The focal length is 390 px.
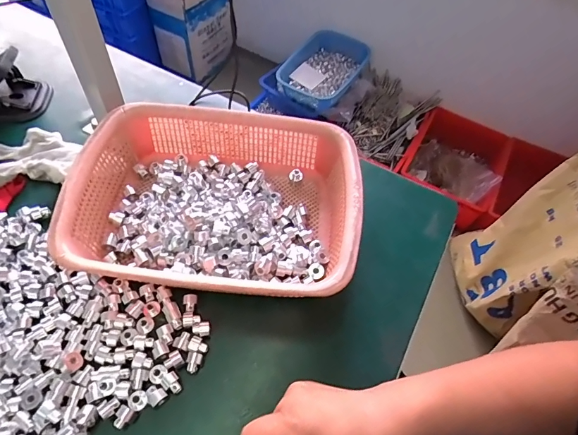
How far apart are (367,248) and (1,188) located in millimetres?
438

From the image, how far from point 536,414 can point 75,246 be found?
428mm

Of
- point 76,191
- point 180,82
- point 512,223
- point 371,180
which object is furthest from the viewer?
point 512,223

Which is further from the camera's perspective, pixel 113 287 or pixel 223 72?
pixel 223 72

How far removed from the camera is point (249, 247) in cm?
42.0

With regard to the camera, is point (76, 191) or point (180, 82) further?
point (180, 82)

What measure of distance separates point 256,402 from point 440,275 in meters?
1.100

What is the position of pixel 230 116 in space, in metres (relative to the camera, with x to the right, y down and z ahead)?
(-0.068, -0.118, 0.457)

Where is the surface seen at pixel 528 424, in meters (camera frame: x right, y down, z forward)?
(0.193, 0.167, 0.315)

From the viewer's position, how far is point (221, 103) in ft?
1.935

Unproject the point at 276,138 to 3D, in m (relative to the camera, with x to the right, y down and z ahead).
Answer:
(-0.015, -0.097, 0.478)

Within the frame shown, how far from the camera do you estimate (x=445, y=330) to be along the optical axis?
1.359 metres

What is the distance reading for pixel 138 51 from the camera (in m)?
1.493

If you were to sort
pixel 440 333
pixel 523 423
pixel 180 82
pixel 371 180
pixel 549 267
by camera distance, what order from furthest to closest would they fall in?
pixel 440 333 → pixel 549 267 → pixel 180 82 → pixel 371 180 → pixel 523 423

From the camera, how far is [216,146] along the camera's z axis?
0.496 m

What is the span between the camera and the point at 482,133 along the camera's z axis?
1343 millimetres

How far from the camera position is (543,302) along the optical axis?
2.545 feet

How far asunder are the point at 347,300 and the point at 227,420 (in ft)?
0.561

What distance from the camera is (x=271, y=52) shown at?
1.754 meters

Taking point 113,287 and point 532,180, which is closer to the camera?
point 113,287

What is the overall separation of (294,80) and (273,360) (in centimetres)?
114.1

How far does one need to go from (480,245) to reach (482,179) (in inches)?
10.67

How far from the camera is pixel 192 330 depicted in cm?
38.6
